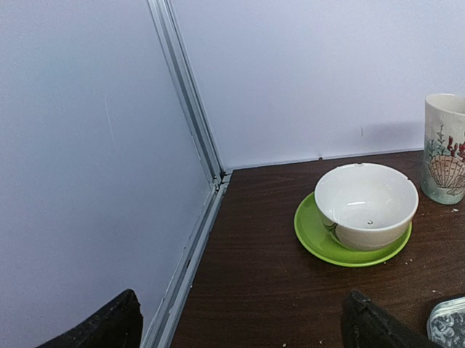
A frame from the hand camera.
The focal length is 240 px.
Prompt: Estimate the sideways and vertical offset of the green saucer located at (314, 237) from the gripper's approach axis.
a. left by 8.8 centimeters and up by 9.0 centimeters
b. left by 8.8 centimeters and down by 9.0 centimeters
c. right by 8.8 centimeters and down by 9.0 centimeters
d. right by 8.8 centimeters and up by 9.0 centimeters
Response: c.

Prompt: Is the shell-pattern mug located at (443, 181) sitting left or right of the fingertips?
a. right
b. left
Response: a.

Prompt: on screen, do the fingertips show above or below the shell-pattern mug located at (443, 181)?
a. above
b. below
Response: b.

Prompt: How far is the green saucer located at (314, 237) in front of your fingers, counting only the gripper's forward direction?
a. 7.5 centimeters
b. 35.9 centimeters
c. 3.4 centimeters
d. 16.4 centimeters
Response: d.

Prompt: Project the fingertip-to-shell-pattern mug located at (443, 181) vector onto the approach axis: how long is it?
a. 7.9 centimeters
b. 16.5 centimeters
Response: b.

